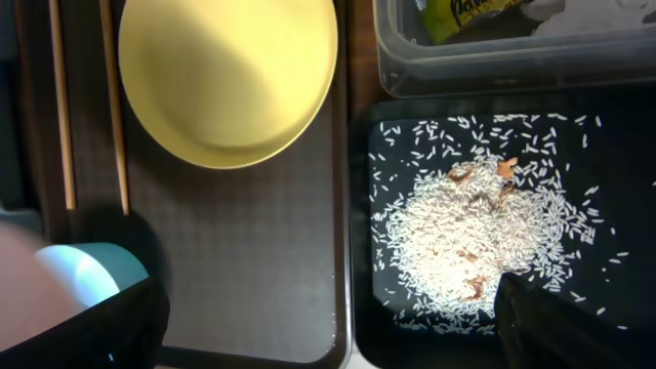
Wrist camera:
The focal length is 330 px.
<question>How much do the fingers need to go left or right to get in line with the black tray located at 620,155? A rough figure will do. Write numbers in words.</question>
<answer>Right by twenty centimetres</answer>
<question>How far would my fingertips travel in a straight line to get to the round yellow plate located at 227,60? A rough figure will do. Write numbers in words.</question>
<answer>Twenty-four centimetres</answer>
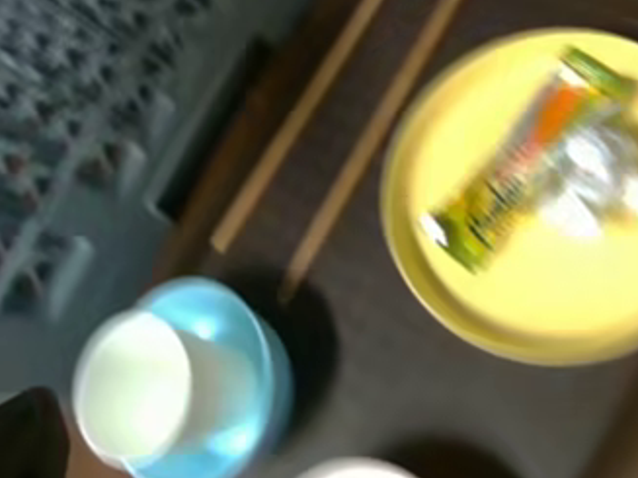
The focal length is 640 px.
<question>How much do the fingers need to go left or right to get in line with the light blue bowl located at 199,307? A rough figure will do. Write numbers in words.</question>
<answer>Left by ten centimetres</answer>
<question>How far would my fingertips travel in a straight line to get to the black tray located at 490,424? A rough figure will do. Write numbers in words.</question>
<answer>Twenty-seven centimetres</answer>
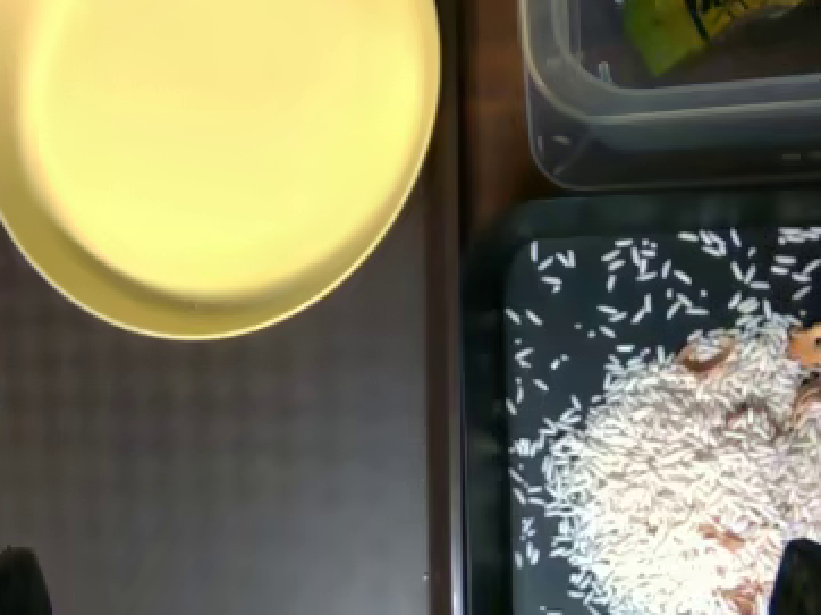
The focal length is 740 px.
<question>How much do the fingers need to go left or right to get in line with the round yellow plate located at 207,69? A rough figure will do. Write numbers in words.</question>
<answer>Left by seven centimetres</answer>
